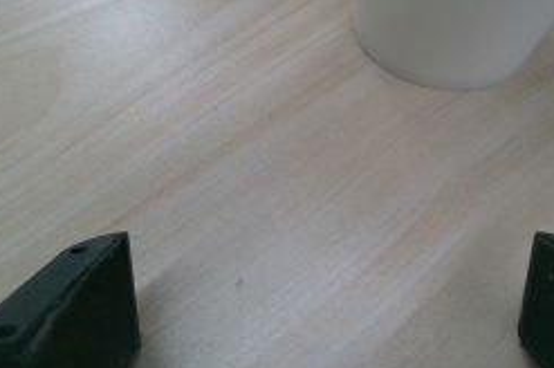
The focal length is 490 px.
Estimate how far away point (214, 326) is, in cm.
10.4
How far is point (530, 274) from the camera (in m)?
0.09
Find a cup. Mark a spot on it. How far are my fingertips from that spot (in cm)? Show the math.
Where the fingertips would meet: pixel (322, 261), depth ~ 11.4 cm
Cup: pixel (454, 19), depth ~ 11.7 cm
Forward = object depth - fingertip depth = 11.7 - 11.4 = 0.3 cm
Right of the fingertips ~ 3.2 cm
Down from the fingertips ~ -5.8 cm
Distance = sqrt(forward**2 + right**2 + down**2) = sqrt(0.3**2 + 3.2**2 + (-5.8)**2) = 6.6 cm
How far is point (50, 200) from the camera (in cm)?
12.0
